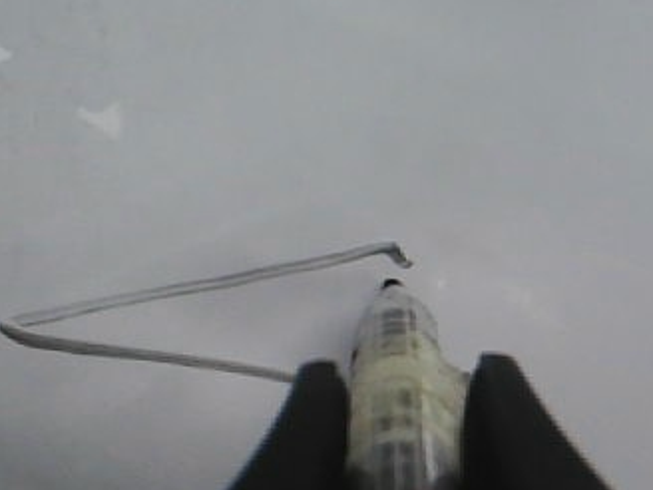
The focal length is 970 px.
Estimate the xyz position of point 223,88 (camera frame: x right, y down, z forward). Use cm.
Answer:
(-2.4, -3.7, 23.0)

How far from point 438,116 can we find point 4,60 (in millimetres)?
110

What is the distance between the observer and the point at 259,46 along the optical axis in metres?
0.227

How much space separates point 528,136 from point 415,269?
0.039m

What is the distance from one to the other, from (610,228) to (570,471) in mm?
125

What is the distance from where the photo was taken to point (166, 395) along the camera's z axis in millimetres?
239

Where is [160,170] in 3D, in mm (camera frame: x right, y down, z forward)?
(-39, -18, 236)

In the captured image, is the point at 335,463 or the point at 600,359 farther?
the point at 600,359

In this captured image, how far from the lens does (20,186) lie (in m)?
0.247

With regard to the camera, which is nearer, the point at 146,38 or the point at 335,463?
the point at 335,463

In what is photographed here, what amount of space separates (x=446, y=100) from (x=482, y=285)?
0.042m

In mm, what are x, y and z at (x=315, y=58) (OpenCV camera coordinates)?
(-3, -43, 223)

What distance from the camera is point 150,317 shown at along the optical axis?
239 mm

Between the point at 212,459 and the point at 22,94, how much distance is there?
0.100 m

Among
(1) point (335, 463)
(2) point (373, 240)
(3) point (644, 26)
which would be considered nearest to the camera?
(1) point (335, 463)

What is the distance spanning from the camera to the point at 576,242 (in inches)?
8.17

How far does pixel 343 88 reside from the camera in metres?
0.222

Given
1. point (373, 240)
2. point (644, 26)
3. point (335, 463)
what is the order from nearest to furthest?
point (335, 463), point (644, 26), point (373, 240)

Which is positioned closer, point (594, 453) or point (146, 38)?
point (594, 453)

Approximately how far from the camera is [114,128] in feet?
0.785

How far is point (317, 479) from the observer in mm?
89

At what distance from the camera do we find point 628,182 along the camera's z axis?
203 mm

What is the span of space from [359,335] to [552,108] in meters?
0.066
